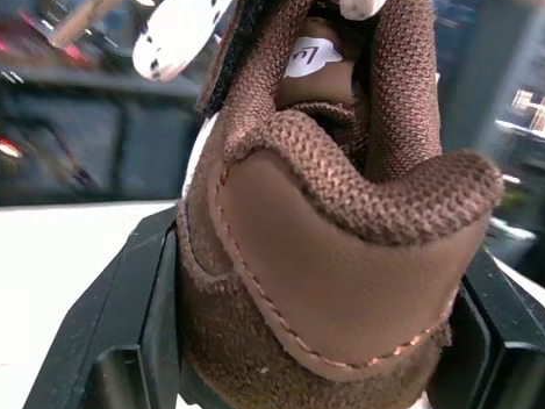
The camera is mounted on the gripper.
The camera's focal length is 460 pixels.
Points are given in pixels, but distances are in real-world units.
Input: How far does the spot at pixel <198, 299> sit from the spot at pixel <245, 44>? Roughly is fine. Use a full sentence.
Output: A straight line from the spot at pixel <245, 44> to the spot at pixel <198, 299> would be 5 cm long.
Input: How far does the spot at pixel <282, 229> sit from the spot at pixel <499, 295>? Roughly is fine. Use a full sentence.
Output: A straight line from the spot at pixel <499, 295> to the spot at pixel <282, 229> would be 4 cm long.
Input: How far does the spot at pixel <444, 341> sit from the spot at pixel <149, 296>? Roughly is fine. Use a full sentence.
Output: A straight line from the spot at pixel <149, 296> to the spot at pixel <444, 341> would be 5 cm long.
Input: Does the spot at pixel <245, 44> lie farther from the camera than the spot at pixel <282, 229>? Write 1 for yes and 0 for no.
Output: 1
